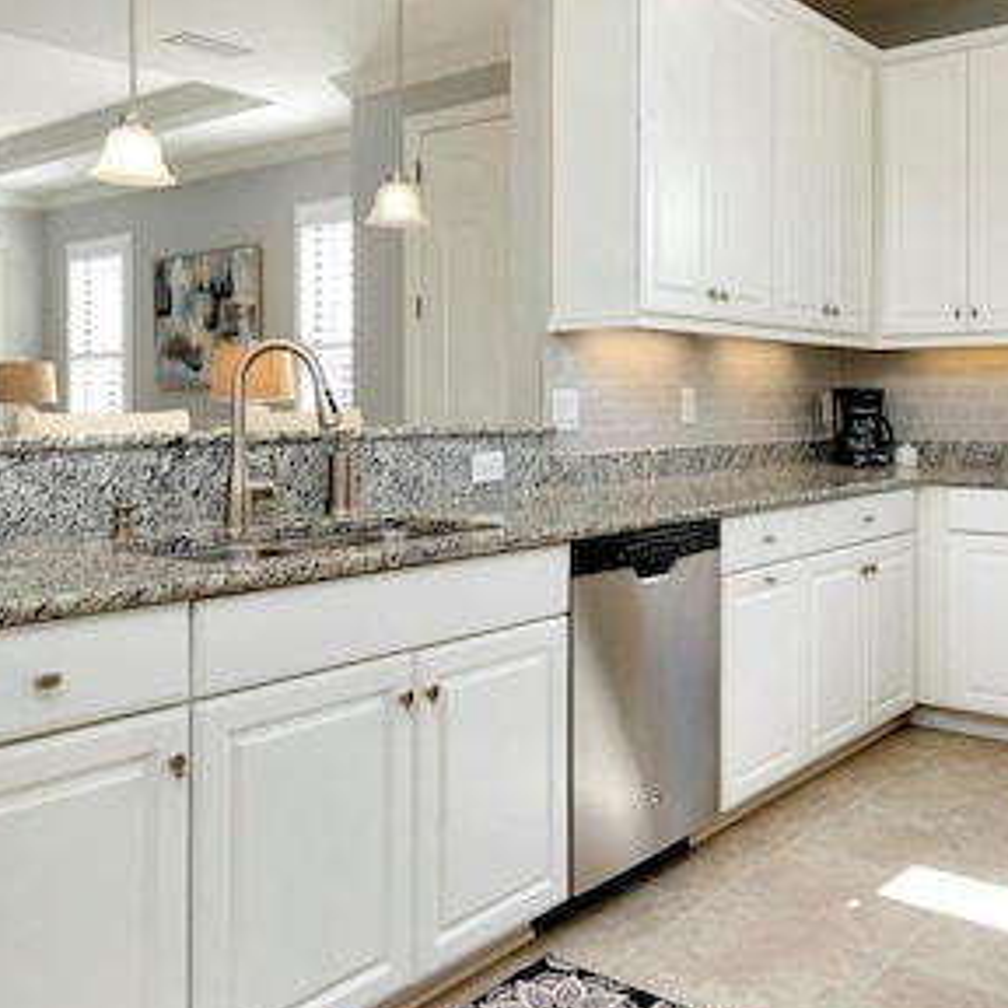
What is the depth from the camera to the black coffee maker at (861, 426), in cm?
453.1
